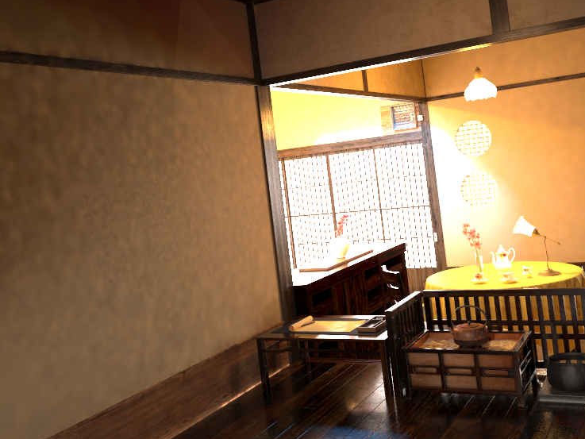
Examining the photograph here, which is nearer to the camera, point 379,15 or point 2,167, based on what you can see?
point 2,167

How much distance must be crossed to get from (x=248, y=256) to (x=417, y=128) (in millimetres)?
4401

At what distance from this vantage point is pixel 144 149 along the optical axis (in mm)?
3879

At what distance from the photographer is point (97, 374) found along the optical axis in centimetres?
348

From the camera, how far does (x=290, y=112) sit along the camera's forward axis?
30.6ft

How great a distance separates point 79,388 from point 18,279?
2.07 ft

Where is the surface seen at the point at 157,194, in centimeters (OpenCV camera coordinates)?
(-76, -14, 395)

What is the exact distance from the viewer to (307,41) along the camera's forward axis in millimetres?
4827

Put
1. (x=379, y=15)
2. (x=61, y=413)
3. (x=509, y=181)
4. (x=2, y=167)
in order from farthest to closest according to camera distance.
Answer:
(x=509, y=181), (x=379, y=15), (x=61, y=413), (x=2, y=167)

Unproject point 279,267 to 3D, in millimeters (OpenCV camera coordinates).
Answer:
(-92, 338, 5070)

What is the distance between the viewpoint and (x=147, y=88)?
12.9 ft

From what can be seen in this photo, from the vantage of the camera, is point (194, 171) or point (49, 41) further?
point (194, 171)

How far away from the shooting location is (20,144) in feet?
10.3

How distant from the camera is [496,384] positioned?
3.85m

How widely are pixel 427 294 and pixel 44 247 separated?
8.02 feet

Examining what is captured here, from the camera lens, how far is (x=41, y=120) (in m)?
3.25

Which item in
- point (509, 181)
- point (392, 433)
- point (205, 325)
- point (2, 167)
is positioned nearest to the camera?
point (2, 167)

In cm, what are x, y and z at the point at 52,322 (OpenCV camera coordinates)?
(-110, 47, 325)

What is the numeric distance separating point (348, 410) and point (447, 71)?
209 inches

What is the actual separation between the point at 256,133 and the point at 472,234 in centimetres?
246

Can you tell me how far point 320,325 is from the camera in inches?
184

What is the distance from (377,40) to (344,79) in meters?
1.77
